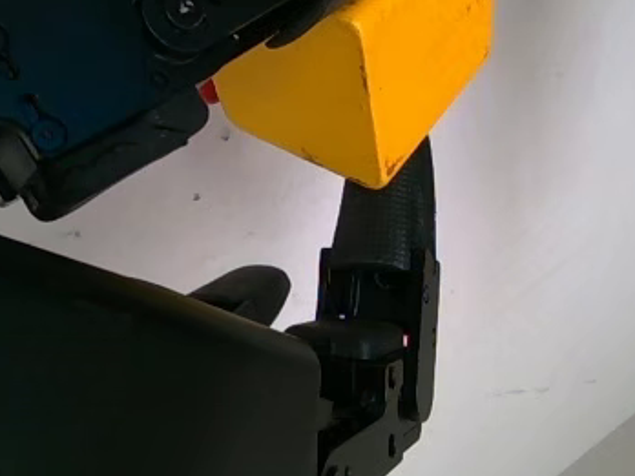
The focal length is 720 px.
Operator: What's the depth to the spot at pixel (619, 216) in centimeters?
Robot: approximately 57.9 cm
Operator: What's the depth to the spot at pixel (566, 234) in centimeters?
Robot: approximately 52.8 cm
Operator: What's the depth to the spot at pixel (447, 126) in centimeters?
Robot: approximately 35.9 cm
